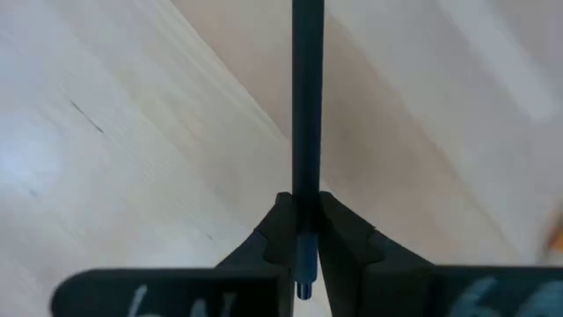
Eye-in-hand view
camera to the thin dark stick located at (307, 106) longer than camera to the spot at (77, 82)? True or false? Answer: false
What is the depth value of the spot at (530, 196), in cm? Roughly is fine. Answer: about 12 cm
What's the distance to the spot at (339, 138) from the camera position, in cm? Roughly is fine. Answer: about 13 cm
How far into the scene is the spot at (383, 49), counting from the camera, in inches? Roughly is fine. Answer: about 5 in
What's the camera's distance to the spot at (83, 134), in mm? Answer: about 150 mm
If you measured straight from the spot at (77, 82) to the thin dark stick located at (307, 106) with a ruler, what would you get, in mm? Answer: about 121 mm
